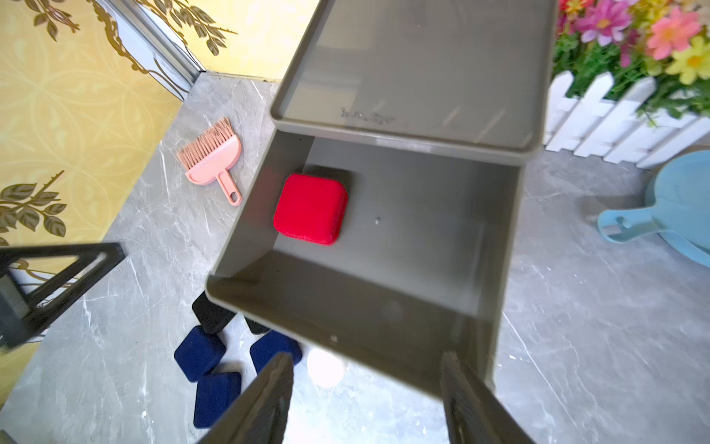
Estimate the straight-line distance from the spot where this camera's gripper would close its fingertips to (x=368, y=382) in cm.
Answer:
26.5

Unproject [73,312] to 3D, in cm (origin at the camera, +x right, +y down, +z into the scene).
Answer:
(-52.6, 15.1, 45.3)

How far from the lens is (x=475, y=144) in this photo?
16.2 centimetres

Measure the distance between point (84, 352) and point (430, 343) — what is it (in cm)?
58.5

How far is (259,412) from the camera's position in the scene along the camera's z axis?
0.217 ft

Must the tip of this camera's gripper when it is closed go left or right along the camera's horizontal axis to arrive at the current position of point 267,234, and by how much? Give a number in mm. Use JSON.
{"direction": "left", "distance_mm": 88}

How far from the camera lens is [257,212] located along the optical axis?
213 millimetres

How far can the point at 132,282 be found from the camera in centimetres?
44.7

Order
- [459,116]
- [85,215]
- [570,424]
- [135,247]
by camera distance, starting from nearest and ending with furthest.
[459,116]
[570,424]
[135,247]
[85,215]

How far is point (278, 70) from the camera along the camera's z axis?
0.54 m

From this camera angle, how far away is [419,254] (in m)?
0.21

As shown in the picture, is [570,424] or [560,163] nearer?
[570,424]

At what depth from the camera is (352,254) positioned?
8.79 inches

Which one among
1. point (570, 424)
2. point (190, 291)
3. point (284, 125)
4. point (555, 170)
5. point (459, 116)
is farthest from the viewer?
point (190, 291)

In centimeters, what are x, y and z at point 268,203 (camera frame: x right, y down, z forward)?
(-8.3, -1.6, 22.2)

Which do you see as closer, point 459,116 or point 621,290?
point 459,116

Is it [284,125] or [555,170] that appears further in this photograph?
[555,170]

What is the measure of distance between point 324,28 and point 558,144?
340 millimetres

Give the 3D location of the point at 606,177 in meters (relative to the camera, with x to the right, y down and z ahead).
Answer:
(0.332, -0.058, 0.338)

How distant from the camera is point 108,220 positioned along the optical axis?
545 millimetres

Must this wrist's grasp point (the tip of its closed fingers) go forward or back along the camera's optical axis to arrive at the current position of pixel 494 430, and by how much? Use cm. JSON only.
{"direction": "back", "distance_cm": 3.9}

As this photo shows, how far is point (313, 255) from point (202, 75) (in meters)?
0.61

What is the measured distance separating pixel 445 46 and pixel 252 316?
240mm

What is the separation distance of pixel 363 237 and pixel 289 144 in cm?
10.6

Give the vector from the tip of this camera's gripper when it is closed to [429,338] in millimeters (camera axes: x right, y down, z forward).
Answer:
(51, 32, 96)

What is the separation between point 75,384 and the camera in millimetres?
407

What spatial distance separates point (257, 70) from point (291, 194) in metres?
0.48
